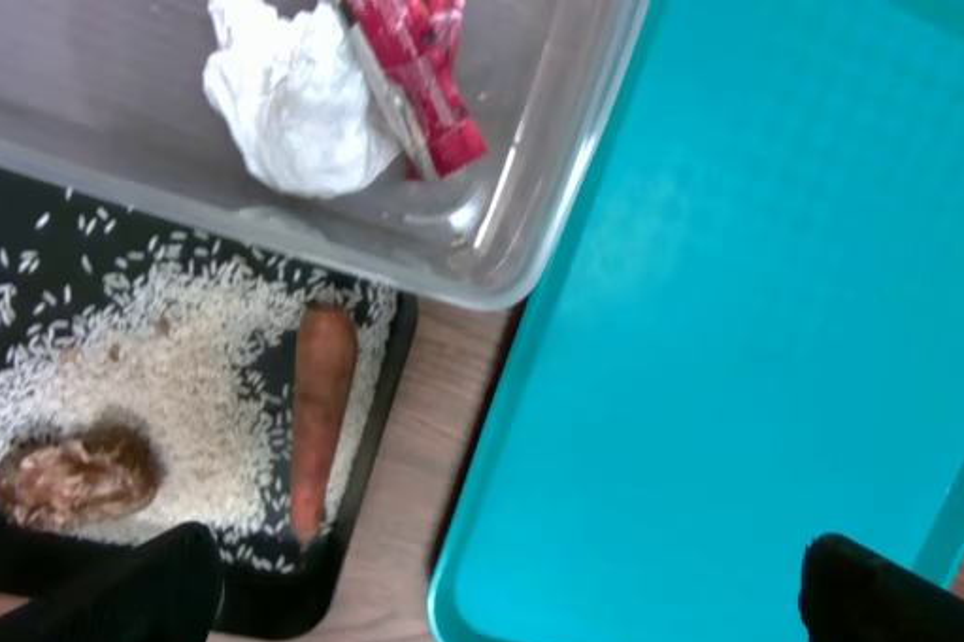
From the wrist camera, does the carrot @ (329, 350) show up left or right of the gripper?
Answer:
left
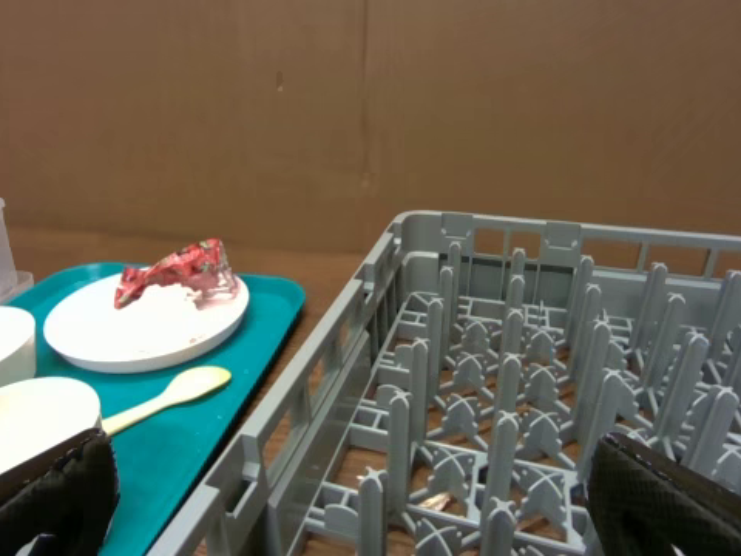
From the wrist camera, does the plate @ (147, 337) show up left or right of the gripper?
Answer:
left
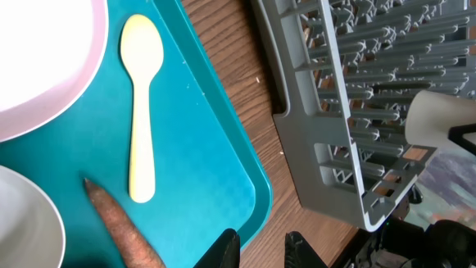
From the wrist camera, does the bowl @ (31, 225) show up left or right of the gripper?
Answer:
left
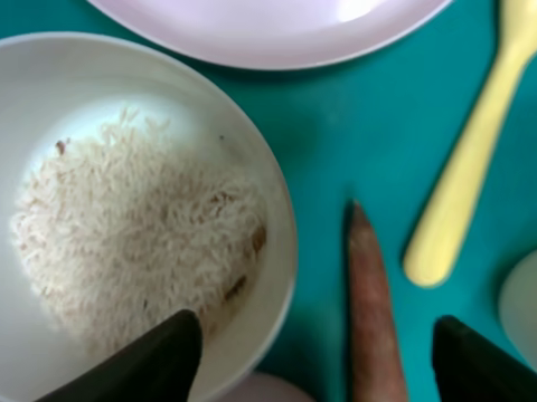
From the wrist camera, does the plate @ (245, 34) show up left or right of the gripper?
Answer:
left
